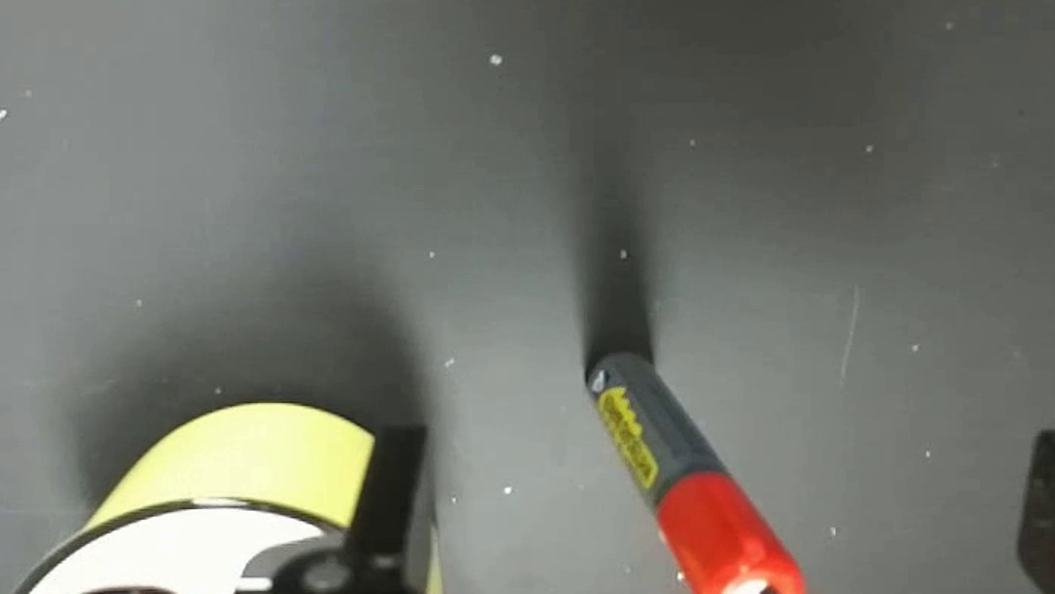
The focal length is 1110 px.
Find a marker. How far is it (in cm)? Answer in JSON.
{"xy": [733, 558], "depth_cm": 17.8}
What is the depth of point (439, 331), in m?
0.29
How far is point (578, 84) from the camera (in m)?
0.28
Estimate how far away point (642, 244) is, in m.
0.29
